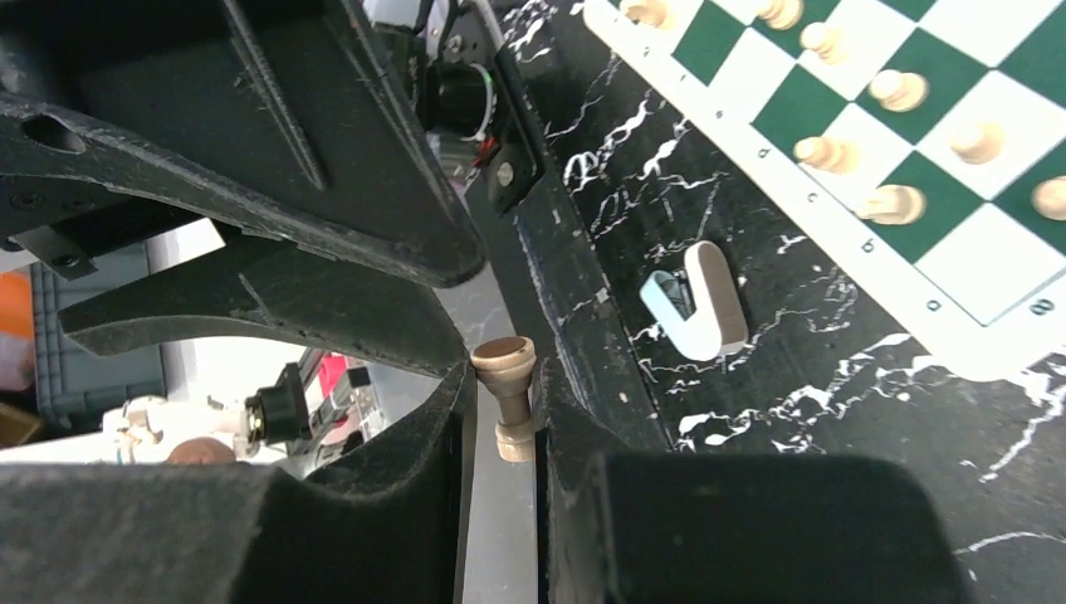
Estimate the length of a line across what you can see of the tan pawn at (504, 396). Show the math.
True span ≈ 3.3 cm
Opposite edges: (504, 337), (504, 458)
Span in pixels = 458 - 337 = 121 px
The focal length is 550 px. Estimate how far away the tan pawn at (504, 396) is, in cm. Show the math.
Depth = focal length * true span / span in pixels = 550 * 3.3 / 121 = 15.0 cm
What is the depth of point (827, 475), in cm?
3.3
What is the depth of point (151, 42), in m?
0.109
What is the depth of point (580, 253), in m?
0.418
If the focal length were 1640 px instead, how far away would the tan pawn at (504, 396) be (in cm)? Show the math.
Depth = focal length * true span / span in pixels = 1640 * 3.3 / 121 = 44.7 cm
